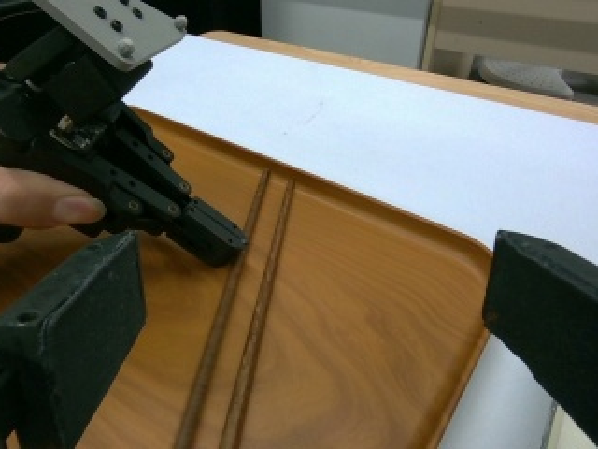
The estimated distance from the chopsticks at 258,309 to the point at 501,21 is one hundred thirty-nine centimetres.
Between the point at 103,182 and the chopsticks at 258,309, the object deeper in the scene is the chopsticks at 258,309.
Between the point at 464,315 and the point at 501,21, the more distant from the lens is the point at 501,21.
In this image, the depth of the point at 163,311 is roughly twenty-one centimetres.
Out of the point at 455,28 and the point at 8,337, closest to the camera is the point at 8,337.
